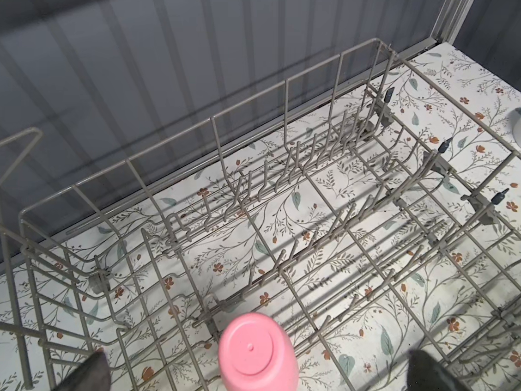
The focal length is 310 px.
The arm's lateral step to align the jaws with the pink cup is 0.3 cm to the right.
The forward distance from the fingertips along the gripper's pointing direction to the pink cup is 11.3 cm.
